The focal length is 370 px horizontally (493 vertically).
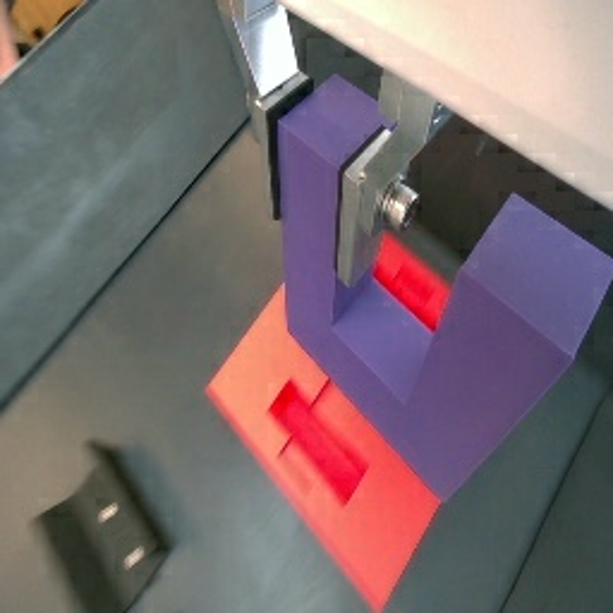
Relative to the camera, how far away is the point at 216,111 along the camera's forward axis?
22.00 inches

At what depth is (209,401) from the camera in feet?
1.481

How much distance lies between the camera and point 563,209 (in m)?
0.351

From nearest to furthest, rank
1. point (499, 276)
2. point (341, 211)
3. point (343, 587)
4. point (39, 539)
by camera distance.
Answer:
point (499, 276), point (341, 211), point (343, 587), point (39, 539)

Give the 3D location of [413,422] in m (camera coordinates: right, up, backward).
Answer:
(0.045, -0.035, -0.149)

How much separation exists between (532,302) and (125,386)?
18.72 inches

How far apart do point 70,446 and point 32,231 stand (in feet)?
0.696

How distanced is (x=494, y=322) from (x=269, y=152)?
3.35 inches

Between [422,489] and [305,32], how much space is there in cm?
42.9

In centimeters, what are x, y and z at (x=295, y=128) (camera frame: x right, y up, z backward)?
(-0.1, 4.5, -12.4)

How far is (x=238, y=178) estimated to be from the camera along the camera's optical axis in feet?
1.807

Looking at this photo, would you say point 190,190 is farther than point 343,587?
Yes

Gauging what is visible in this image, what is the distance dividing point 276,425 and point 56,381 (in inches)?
12.32

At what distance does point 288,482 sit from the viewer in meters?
0.360

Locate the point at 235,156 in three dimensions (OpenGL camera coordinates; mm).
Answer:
(-96, 169, -563)

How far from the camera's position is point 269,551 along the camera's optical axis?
393 millimetres

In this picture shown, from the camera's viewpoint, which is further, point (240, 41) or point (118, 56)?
point (118, 56)

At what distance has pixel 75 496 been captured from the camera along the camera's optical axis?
428 mm

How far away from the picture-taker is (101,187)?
1.650 ft

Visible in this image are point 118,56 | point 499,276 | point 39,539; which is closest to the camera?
point 499,276

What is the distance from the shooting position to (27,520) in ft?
1.421

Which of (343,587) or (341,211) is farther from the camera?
(343,587)

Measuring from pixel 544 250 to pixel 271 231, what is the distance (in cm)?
43.3
